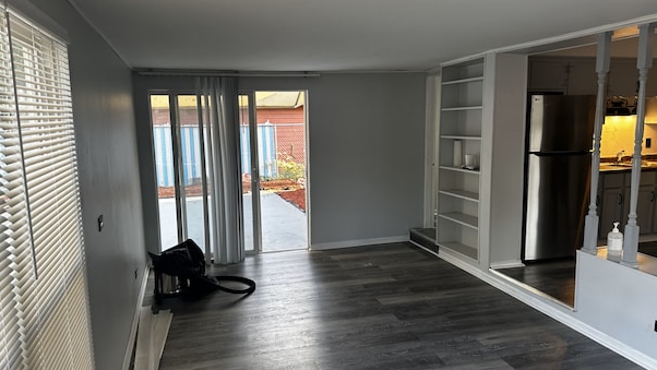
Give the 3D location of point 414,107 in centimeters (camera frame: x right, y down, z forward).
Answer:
(118, -107, 609)

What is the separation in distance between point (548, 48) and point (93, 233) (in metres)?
4.02

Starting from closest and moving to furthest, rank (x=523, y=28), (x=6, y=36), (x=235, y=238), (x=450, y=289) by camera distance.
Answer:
(x=6, y=36) → (x=523, y=28) → (x=450, y=289) → (x=235, y=238)

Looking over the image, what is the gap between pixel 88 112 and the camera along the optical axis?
252 cm

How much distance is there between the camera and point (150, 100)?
520 centimetres

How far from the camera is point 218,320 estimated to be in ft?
12.6

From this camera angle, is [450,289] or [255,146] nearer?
[450,289]

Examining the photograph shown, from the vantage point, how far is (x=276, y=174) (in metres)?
7.70

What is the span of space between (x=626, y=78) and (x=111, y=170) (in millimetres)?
5736

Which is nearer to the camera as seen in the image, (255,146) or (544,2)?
(544,2)

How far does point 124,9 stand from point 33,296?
169cm

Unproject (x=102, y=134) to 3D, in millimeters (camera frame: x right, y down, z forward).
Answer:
(-1484, -329, 2860)

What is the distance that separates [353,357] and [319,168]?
3046 millimetres

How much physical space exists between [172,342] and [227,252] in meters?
1.99

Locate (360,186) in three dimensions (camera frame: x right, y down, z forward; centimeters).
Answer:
(44, 2, 606)

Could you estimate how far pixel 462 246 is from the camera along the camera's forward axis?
5449mm

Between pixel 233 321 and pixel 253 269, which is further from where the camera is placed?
pixel 253 269

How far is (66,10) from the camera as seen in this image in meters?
2.15

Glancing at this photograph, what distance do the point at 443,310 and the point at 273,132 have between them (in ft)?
11.9

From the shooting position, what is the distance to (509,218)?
4677mm

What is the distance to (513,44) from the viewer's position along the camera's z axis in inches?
158

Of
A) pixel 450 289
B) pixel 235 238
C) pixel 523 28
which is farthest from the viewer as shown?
pixel 235 238

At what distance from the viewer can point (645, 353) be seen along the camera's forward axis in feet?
10.0
